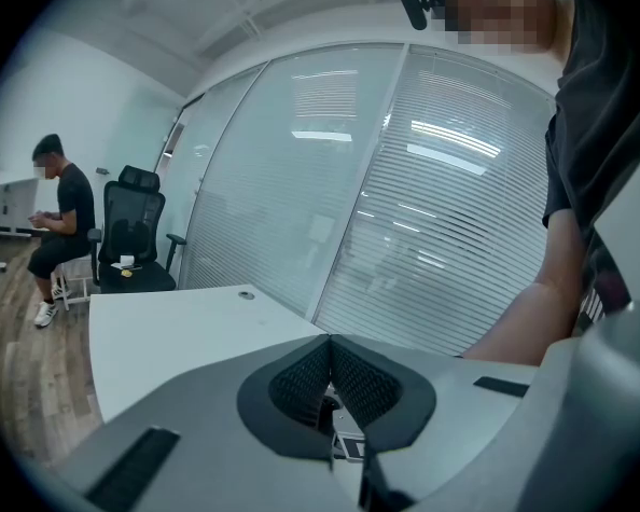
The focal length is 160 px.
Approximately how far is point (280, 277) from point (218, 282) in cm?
44.4

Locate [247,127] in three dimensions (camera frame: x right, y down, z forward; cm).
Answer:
(-45.5, -79.1, 81.1)

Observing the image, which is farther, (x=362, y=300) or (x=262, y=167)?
(x=262, y=167)

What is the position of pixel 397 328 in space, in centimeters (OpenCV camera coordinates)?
(26.0, 24.7, 49.3)

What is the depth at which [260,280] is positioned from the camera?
713mm

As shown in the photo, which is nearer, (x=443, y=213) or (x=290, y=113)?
(x=443, y=213)

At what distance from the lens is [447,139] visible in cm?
43.5

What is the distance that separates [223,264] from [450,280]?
3.346 feet

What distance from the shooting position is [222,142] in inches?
35.37

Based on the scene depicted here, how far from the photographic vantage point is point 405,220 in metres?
0.499

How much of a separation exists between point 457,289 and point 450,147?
51.8 centimetres

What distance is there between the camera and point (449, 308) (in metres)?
0.430

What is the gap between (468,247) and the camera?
41.6 centimetres

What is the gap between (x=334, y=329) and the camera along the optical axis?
1.889 feet

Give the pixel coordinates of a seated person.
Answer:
[63,223]

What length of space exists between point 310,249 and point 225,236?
52.0 cm

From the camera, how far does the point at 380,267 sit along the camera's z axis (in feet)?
1.725
